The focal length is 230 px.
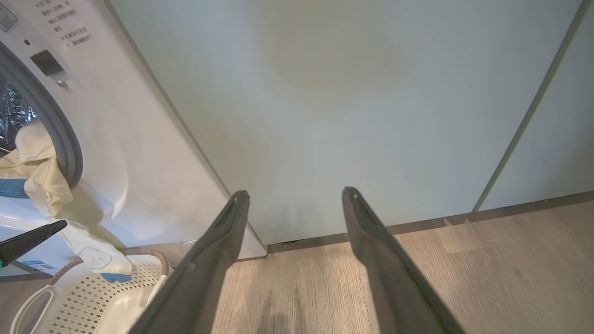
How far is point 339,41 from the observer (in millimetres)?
203

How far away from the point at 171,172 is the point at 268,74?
0.19 m

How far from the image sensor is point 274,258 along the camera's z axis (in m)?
0.53

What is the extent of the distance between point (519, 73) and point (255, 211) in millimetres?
391

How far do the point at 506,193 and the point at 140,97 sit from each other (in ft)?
1.91

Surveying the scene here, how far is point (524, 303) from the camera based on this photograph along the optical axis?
1.252ft

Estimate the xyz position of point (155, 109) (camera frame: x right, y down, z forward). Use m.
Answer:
(-0.151, -0.063, 0.240)

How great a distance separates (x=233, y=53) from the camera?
8.03 inches

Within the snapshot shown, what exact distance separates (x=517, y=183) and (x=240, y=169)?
0.47m

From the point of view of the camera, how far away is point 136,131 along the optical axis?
25.7cm

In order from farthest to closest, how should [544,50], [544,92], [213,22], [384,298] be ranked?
[544,92] > [544,50] > [213,22] > [384,298]

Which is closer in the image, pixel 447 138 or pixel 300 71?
pixel 300 71

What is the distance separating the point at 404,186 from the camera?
362 millimetres

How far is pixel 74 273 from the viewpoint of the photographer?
46.2 centimetres

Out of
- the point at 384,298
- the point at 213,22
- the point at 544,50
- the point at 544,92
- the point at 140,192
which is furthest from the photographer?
the point at 140,192

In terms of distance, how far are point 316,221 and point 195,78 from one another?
304 millimetres

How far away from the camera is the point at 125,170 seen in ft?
0.99

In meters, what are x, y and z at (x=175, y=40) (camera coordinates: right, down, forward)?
(-0.105, -0.112, 0.193)

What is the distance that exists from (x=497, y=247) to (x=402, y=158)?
1.170 ft

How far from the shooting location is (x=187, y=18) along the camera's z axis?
182 mm

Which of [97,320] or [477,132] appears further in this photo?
[97,320]

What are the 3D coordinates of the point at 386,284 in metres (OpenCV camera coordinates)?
(0.026, 0.034, 0.065)
